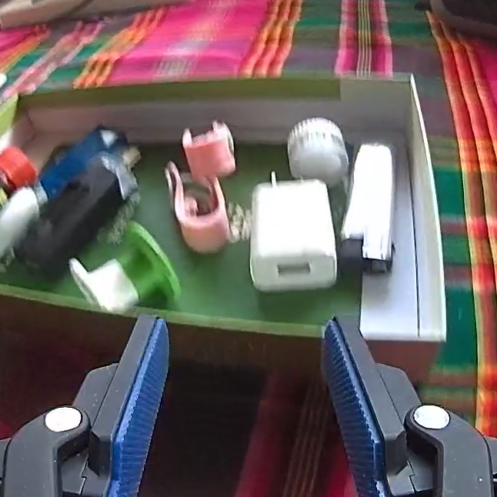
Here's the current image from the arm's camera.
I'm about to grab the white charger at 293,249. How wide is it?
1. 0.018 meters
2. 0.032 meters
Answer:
2. 0.032 meters
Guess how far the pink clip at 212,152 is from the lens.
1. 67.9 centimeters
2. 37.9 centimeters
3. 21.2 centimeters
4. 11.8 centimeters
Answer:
3. 21.2 centimeters
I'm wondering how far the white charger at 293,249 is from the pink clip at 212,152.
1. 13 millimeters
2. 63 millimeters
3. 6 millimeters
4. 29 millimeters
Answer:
2. 63 millimeters
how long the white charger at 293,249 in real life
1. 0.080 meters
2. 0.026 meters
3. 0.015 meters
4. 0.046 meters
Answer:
4. 0.046 meters
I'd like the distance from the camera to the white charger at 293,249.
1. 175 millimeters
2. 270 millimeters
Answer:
1. 175 millimeters
